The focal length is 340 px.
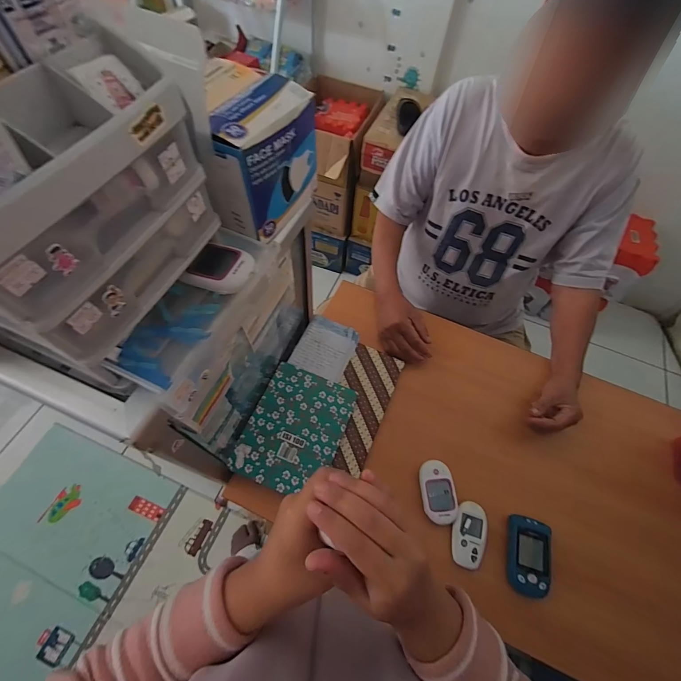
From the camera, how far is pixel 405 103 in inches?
46.58

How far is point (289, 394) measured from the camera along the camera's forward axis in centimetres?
60.9

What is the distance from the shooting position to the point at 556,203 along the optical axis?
2.249 ft

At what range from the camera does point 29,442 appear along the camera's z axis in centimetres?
135.8

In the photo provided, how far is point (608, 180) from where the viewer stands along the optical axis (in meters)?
0.642

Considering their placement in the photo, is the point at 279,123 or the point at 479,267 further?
the point at 479,267

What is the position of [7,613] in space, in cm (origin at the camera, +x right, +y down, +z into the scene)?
(-105.0, 86.2, 107.3)

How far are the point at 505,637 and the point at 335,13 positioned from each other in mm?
1834

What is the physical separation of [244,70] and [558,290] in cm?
71.1

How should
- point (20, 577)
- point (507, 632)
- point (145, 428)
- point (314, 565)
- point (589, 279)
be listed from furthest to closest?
point (20, 577) > point (589, 279) > point (507, 632) > point (145, 428) > point (314, 565)

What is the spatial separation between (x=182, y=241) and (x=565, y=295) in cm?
73.6

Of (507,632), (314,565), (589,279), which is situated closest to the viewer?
(314,565)

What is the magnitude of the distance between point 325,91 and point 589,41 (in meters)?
1.122

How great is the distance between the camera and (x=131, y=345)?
328mm

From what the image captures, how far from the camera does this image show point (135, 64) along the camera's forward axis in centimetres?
24.2

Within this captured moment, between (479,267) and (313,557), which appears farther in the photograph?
(479,267)

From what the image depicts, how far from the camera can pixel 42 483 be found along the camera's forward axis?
3.955ft

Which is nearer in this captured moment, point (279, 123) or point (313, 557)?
point (313, 557)

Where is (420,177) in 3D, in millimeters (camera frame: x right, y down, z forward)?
(175, -354, 739)

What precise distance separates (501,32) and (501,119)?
2.730 ft

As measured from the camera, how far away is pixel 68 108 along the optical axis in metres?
0.234

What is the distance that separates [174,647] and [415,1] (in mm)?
1666

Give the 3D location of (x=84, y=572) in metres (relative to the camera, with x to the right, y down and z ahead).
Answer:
(-0.848, 0.767, 1.127)
